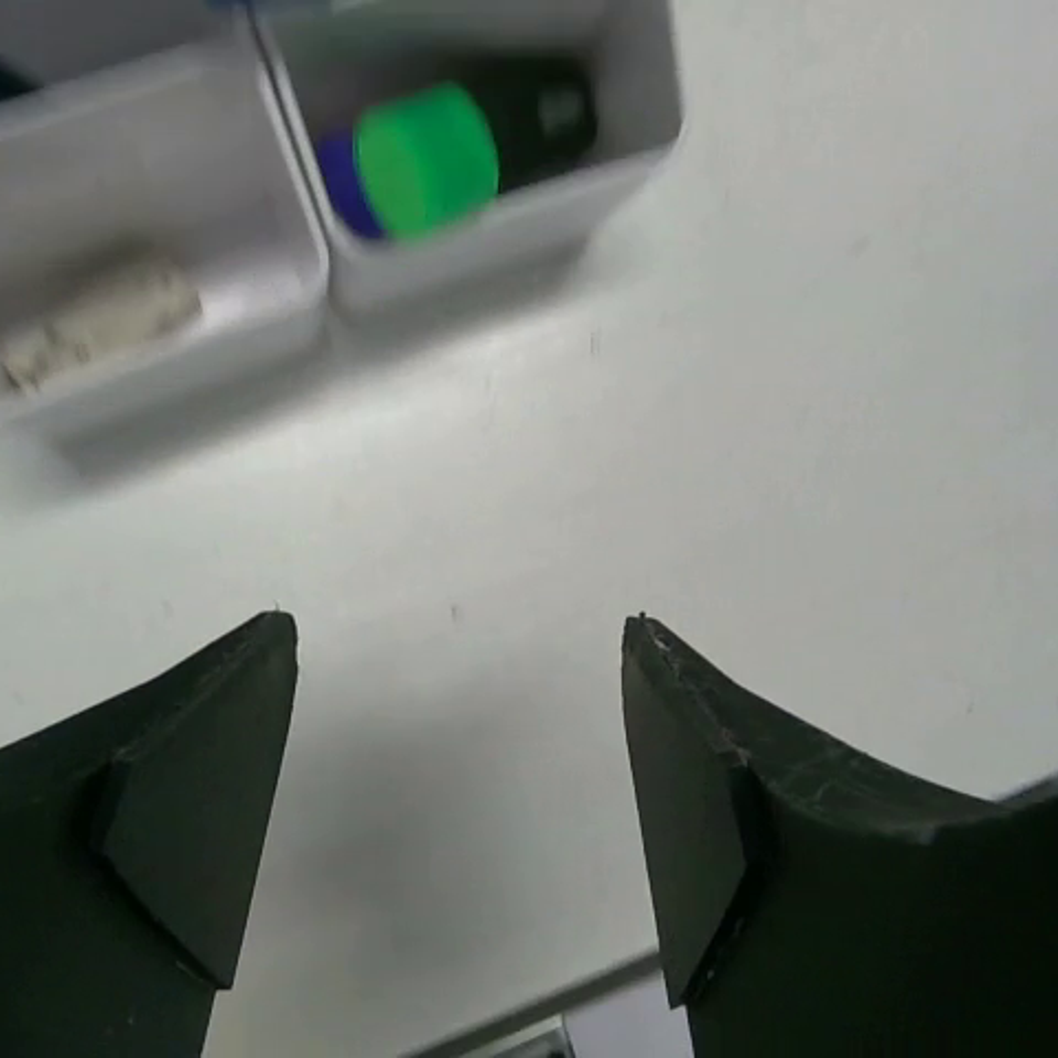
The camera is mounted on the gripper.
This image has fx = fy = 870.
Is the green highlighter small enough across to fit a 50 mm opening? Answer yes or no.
yes

